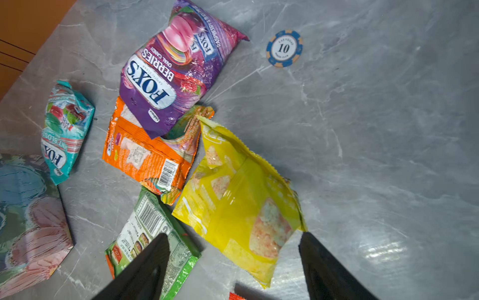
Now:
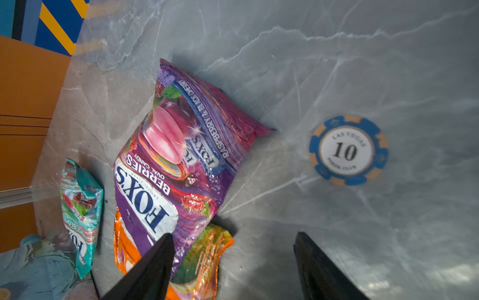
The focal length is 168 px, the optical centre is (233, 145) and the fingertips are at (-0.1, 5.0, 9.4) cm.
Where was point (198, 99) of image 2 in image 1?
[204, 14]
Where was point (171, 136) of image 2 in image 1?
[184, 32]
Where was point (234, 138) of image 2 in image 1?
[225, 35]
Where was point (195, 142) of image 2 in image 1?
[200, 36]
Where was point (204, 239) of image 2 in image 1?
[193, 111]
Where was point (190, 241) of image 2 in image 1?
[184, 108]
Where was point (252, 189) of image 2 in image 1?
[230, 80]
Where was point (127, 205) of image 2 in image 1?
[134, 91]
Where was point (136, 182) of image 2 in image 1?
[145, 73]
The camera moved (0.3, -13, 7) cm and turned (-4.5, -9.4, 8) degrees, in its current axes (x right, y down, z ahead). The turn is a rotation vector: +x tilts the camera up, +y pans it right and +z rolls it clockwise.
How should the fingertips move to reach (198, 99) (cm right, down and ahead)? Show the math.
Match in image 1: (204, 14)
Lens distortion: small, but non-square pixels can throw off triangulation
Estimated depth ≈ 13.2 cm
Right of the camera ≈ -2.8 cm
Down from the camera ≈ -3.4 cm
Offset = (right, down, depth) - fingertips = (-2.8, -3.4, 13.2) - (-0.1, 5.0, 9.4) = (-2.7, -8.4, 3.8) cm
Would closing now pinch that exact spot? no
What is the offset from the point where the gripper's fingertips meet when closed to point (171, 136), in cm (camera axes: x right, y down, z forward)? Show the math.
Match in image 1: (184, 32)
Lens distortion: small, but non-square pixels can throw off triangulation
Estimated depth ≈ 13.3 cm
Right of the camera = (x - centre x) * depth / focal length = (171 - 233) * 13.3 / 168 = -4.9 cm
Down from the camera = (y - centre y) * depth / focal length = (136 - 145) * 13.3 / 168 = -0.7 cm
Offset = (right, down, depth) - fingertips = (-4.9, -0.7, 13.3) - (-0.1, 5.0, 9.4) = (-4.8, -5.7, 3.9) cm
Would closing now pinch that exact spot? no
